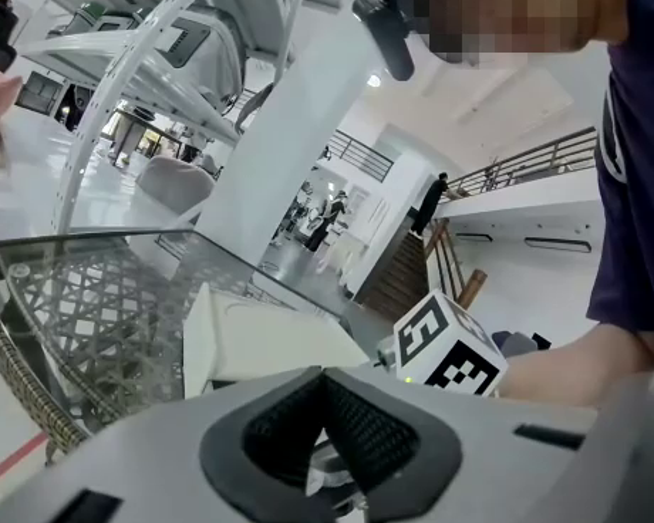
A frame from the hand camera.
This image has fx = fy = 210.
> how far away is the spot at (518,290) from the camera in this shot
9.8 feet
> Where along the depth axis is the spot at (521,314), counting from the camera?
9.0 feet
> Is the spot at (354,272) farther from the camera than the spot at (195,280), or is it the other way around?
The spot at (354,272)
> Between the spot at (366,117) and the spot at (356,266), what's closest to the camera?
The spot at (356,266)
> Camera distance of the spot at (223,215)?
2.2 feet
